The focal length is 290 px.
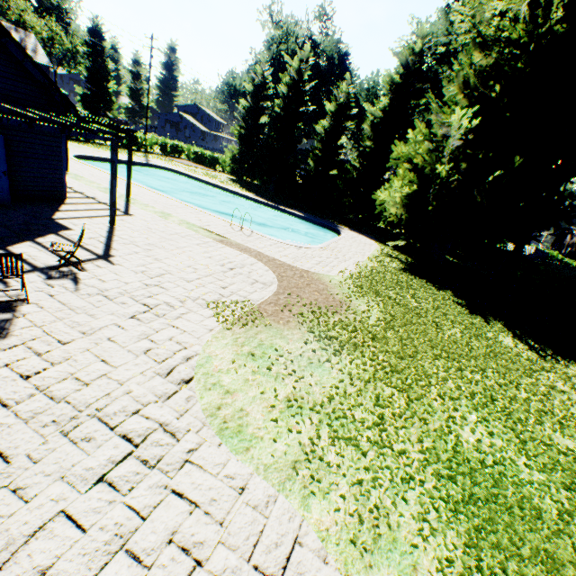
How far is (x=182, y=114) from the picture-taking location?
230ft

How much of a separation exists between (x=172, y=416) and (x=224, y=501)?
1487mm

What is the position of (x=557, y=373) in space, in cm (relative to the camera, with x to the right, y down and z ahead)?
(891, 284, 952)

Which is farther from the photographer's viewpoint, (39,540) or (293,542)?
(293,542)

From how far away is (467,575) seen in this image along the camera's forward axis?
142 inches

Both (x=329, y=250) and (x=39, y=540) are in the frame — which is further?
(x=329, y=250)

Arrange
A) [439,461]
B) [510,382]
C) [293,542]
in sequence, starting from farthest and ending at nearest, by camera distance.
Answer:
[510,382] > [439,461] > [293,542]

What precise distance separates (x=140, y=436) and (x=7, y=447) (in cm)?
145

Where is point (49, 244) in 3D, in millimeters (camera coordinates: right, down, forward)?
(-6845, -1250, 8250)

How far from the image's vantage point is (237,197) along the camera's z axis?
26.5m

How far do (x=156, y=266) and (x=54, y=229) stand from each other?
12.1 feet

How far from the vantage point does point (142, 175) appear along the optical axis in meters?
27.2

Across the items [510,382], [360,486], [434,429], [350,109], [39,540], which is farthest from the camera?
[350,109]

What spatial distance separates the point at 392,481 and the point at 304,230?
21.8m

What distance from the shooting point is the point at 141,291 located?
7395 mm

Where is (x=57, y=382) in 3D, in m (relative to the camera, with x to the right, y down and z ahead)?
(-3.57, 1.47, 4.45)

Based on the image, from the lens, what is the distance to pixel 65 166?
37.6 ft

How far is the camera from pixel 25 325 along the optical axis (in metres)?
5.31

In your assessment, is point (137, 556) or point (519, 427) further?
point (519, 427)

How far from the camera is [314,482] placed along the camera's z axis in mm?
4152

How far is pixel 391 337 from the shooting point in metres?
8.77

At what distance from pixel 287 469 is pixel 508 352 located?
9869 millimetres

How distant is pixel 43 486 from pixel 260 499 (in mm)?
2509
